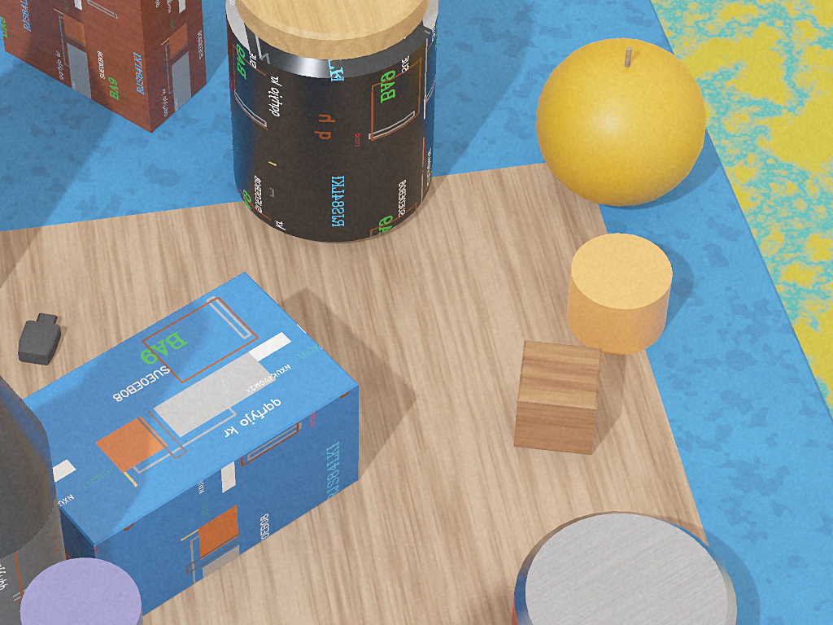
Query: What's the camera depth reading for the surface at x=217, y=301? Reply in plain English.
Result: The distance between the lens and the surface at x=217, y=301 is 103.0 centimeters.
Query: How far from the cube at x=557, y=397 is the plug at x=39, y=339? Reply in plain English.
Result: A string stretched from the plug at x=39, y=339 to the cube at x=557, y=397 would measure 22.3 centimeters.
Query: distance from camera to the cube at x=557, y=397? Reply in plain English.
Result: The cube at x=557, y=397 appears at a camera distance of 104.2 centimeters.
